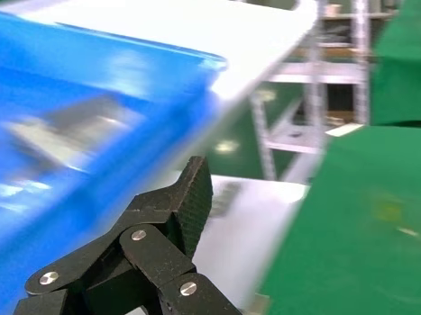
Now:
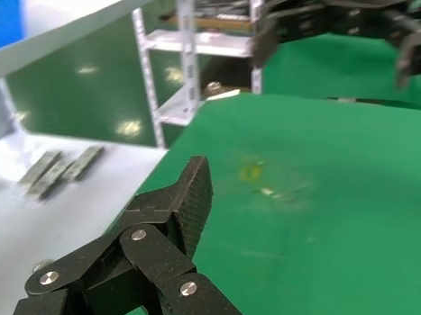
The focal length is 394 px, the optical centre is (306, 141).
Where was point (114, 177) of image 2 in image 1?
[252, 213]
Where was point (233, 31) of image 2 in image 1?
[336, 58]
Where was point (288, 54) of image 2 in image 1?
[397, 79]
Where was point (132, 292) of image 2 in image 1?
on the gripper
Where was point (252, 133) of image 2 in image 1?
[382, 169]
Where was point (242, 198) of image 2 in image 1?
[385, 239]
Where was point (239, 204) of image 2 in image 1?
[383, 246]
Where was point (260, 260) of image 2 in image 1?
[416, 307]
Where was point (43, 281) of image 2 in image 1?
on the gripper
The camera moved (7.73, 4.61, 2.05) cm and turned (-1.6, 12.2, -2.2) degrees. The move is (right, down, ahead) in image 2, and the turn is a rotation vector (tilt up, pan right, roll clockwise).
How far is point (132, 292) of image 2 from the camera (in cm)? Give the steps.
Match in image 1: it moves with the camera, so can't triangulate
Estimated depth: about 10.2 cm
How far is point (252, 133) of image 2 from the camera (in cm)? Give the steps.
Match in image 1: (382, 169)
Lens distortion: small
With the camera's turn undone = (382, 169) rotated by (1.6, -12.2, 2.2) degrees = (296, 159)
Shift in x = 296 - 252 = 44 px
Pixels from centre = 296 - 306 = -10 px
Depth = (focal length * move right - pixels from centre * move ahead) / shift = (394 * 7.73 - (-10) * 2.05) / 44 = (3045.62 - (-20.5)) / 44 = 3066.12 / 44 = 69.7 cm
